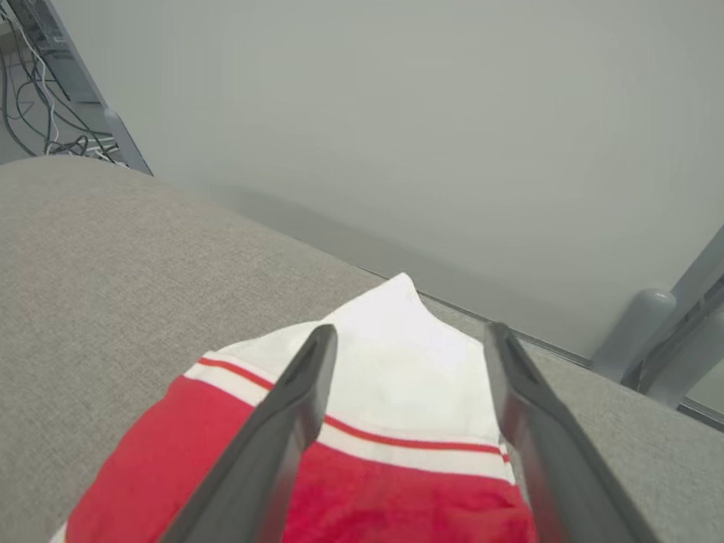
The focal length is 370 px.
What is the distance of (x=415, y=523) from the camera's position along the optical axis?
122mm

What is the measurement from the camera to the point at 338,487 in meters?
0.13

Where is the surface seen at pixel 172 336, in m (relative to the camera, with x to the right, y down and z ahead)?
(-0.096, 0.034, 0.198)

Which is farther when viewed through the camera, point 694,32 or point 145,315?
point 694,32

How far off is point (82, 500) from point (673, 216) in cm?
45.6

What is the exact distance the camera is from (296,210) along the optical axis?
0.65 meters

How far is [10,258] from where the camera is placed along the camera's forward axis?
0.26 meters

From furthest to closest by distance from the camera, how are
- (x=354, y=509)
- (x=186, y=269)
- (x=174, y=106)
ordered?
(x=174, y=106), (x=186, y=269), (x=354, y=509)

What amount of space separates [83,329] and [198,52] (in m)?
0.48

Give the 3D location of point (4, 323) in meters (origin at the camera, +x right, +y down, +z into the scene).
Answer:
(-0.191, 0.028, 0.212)

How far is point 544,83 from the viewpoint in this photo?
1.052 ft

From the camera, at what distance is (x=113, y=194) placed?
1.030 feet

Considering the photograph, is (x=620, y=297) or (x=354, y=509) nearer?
(x=354, y=509)

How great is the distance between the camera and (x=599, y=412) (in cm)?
15.8

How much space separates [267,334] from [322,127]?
37.8 centimetres

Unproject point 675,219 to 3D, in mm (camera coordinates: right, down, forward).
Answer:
(293, -51, 318)

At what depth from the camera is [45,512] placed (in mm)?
139

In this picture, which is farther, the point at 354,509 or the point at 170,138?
the point at 170,138

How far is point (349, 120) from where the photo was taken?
0.47 m

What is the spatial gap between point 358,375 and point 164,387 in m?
0.09

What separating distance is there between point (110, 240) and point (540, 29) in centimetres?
35.8

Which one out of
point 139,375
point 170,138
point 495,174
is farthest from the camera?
point 170,138
